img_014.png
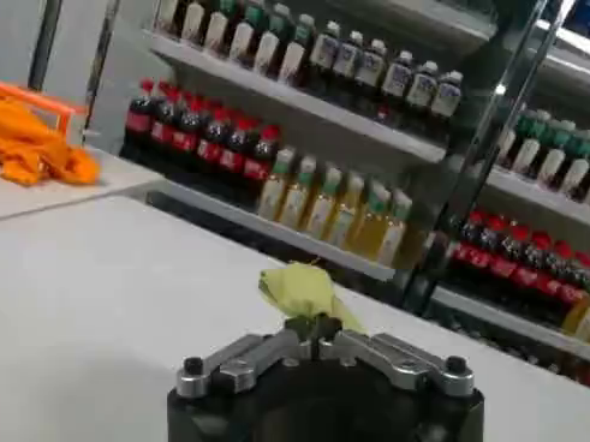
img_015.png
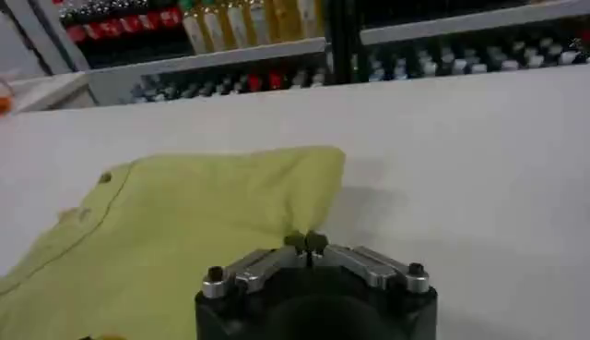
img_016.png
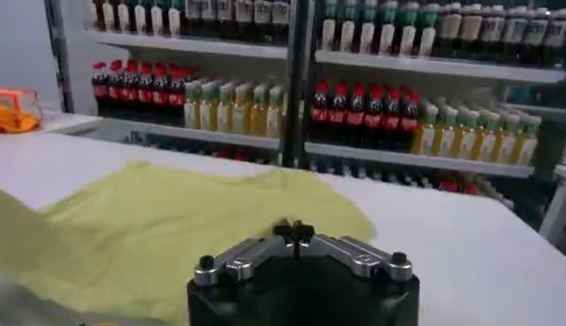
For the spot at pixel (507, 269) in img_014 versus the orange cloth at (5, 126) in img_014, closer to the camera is the orange cloth at (5, 126) in img_014.
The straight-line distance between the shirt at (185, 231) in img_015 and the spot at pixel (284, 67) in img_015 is 0.95 m.
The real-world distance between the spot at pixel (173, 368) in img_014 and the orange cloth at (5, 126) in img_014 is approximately 0.52 m.
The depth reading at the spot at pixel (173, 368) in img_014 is 0.30 m.
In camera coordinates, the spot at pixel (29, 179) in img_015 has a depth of 0.40 m.
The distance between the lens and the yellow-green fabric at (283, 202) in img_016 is 0.55 m.
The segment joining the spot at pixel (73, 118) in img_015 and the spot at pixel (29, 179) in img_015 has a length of 0.19 m.
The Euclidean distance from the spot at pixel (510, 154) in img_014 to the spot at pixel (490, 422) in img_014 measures 0.91 m.
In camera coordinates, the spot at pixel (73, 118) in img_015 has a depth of 0.55 m.
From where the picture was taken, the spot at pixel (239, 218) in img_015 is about 0.26 m away.
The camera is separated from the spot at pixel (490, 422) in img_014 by 0.40 m.
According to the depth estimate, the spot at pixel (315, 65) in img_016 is 1.13 m from the camera.
